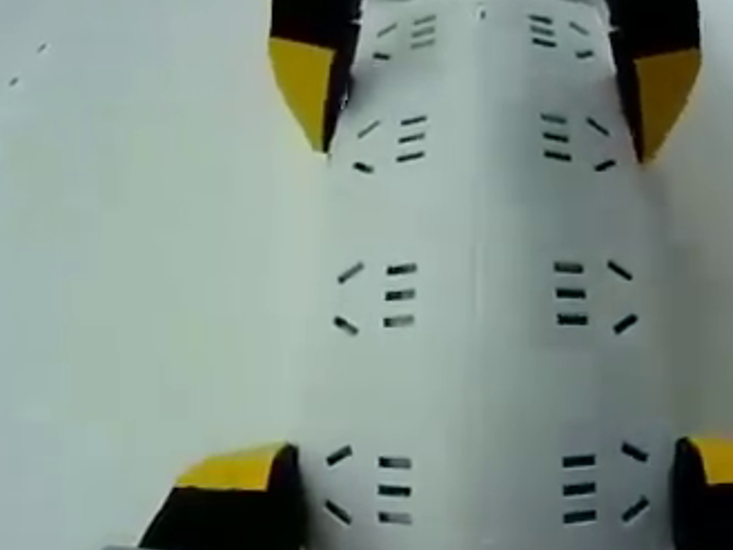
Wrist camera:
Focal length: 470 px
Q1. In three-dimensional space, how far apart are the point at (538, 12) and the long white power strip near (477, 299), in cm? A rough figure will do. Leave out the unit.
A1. 10

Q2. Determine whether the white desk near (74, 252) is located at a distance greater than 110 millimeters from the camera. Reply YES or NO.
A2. YES

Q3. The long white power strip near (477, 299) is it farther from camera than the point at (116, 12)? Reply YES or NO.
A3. NO

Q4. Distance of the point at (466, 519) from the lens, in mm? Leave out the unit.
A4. 82

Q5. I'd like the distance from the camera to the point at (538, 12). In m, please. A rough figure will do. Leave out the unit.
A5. 0.13

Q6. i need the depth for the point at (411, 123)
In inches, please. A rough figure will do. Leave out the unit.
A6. 5

